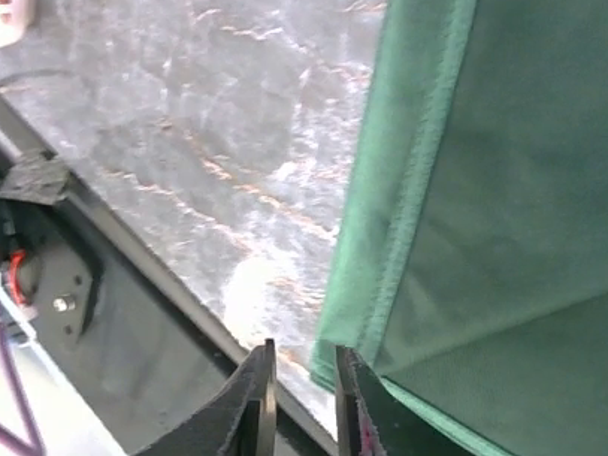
> Distance, the surface at column 190, row 298 to the surface at column 111, row 410? Answer in centimeters.
11.8 centimetres
> When you look at this picture and think about how far things are from the camera, which would you say is nearer, the surface at column 359, row 374 or the surface at column 301, row 386?
The surface at column 359, row 374
> Find the real distance, not the image one, between the surface at column 166, row 106 and the surface at column 218, row 368. Answer in centimeters.
12.5 centimetres
> Is distance camera to the surface at column 593, row 407 smaller than 8 centimetres?
No
> Ranking the surface at column 166, row 106 and the surface at column 111, row 410 by distance from the camera, which comes out farther?
The surface at column 111, row 410
